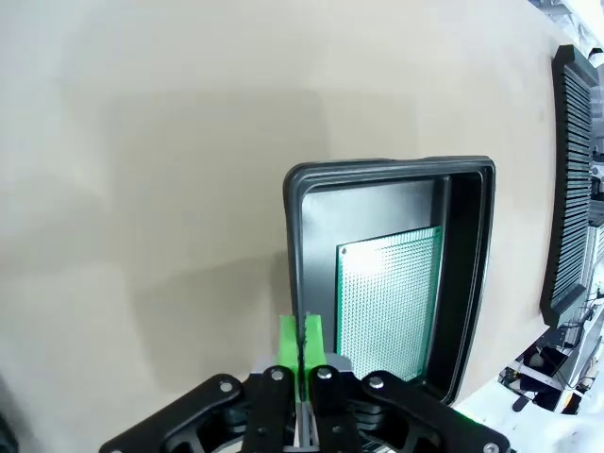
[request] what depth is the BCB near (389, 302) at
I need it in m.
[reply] 0.184 meters
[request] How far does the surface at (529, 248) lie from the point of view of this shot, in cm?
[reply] 42.6 centimeters
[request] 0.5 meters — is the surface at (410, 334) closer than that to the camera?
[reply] yes
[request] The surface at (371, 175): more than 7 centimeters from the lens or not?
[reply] yes
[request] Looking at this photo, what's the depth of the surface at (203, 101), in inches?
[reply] 7.5 inches
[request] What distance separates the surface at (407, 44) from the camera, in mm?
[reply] 255 millimeters
